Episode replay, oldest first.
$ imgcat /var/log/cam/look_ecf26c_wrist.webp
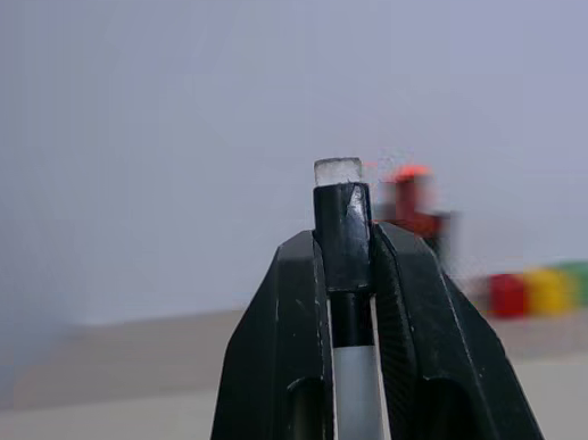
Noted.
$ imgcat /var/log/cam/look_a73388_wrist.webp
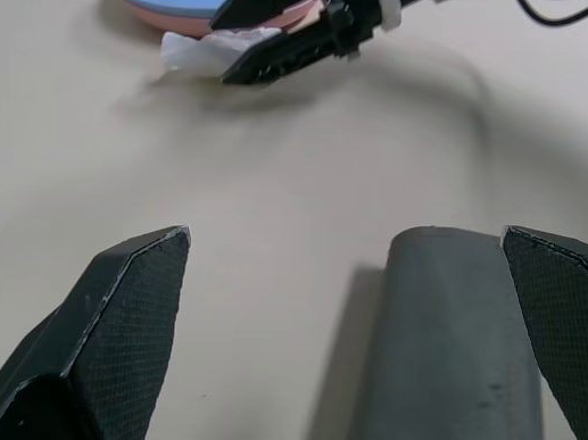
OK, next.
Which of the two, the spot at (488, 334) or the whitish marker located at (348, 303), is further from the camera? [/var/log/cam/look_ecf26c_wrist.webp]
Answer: the whitish marker located at (348, 303)
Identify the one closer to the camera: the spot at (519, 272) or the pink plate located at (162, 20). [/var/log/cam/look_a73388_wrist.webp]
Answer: the spot at (519, 272)
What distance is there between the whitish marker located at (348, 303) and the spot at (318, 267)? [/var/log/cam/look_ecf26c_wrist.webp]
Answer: approx. 1.5cm
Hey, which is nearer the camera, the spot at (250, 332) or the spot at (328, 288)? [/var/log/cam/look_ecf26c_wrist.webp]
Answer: the spot at (250, 332)
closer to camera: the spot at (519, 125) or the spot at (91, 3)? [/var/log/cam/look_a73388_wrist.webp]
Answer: the spot at (519, 125)
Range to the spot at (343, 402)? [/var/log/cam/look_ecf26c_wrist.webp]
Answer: approx. 9.4cm
